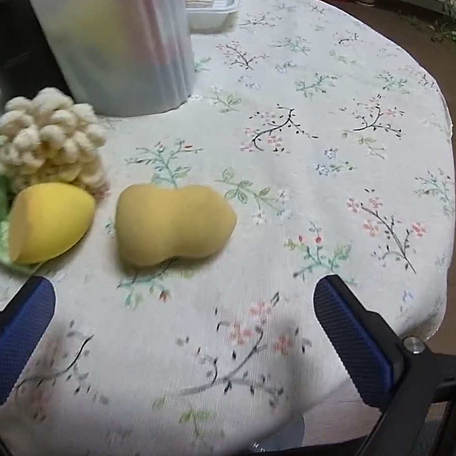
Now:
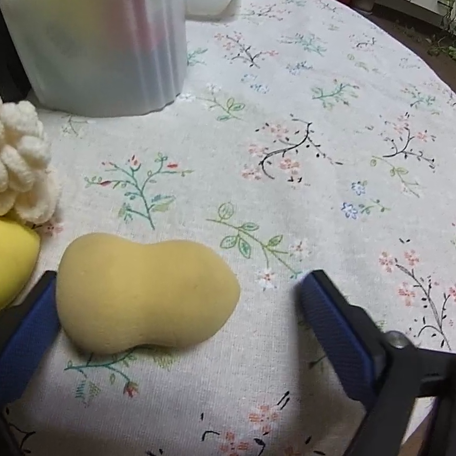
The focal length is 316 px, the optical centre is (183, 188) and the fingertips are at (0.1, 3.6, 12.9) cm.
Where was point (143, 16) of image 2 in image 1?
[158, 40]
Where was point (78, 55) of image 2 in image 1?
[111, 70]
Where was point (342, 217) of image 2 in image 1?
[316, 174]
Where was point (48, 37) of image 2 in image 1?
[87, 57]
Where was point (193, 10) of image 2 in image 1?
[197, 24]
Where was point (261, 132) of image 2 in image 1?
[254, 118]
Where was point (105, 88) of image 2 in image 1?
[133, 94]
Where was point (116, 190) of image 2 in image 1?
[148, 165]
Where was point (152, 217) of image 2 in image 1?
[175, 182]
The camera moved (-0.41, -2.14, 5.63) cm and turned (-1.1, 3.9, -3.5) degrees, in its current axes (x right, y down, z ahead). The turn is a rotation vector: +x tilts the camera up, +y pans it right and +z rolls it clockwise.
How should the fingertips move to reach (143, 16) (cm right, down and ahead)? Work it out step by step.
Match in image 1: (158, 40)
Lens distortion: too large to triangulate
Depth ≈ 14.0 cm
Right of the camera ≈ -2.0 cm
Down from the camera ≈ -8.6 cm
From the fingertips = (right, down, depth) - fingertips = (-2.0, -8.6, 14.0) - (0.1, 3.6, 12.9) = (-2.1, -12.2, 1.1) cm
Between the fingers? no
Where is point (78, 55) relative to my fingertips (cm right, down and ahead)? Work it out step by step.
Match in image 1: (111, 70)
Lens distortion: too large to triangulate
Depth ≈ 15.3 cm
Right of the camera ≈ -5.7 cm
Down from the camera ≈ -7.2 cm
From the fingertips = (right, down, depth) - fingertips = (-5.7, -7.2, 15.3) - (0.1, 3.6, 12.9) = (-5.8, -10.8, 2.4) cm
Between the fingers? no
